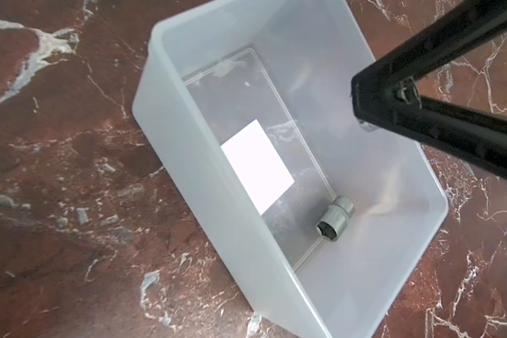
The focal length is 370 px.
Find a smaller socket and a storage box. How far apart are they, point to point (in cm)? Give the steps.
Smaller socket: at (333, 224), depth ≈ 22.8 cm
Storage box: at (259, 56), depth ≈ 24.3 cm
Gap in the image plane ≈ 11.0 cm
Depth gap = 24.3 - 22.8 = 1.5 cm
Straight-line distance = √(gap in the image plane² + depth gap²) = √(11.0² + 1.5²) = 11.1 cm
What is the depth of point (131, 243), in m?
0.180
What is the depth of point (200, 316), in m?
0.191
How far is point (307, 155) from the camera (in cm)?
24.9
